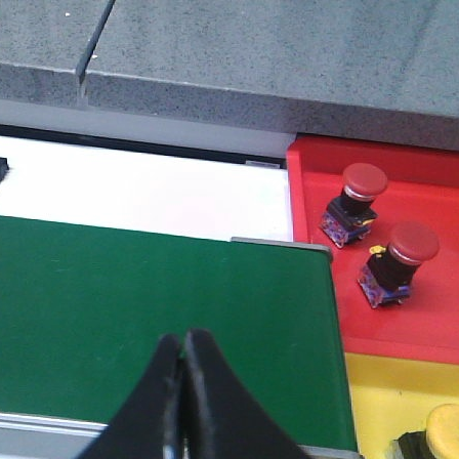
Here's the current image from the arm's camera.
Does a leftward nudge carry the red button located at (365, 179) toward the centre or away from the centre of the image? Toward the centre
Suppose the red tray located at (454, 320) gets nudged to the right in the picture; would it end up more centred? No
If the left and right halves of the photo were swapped, would the red button located at (365, 179) end up in the right half? No
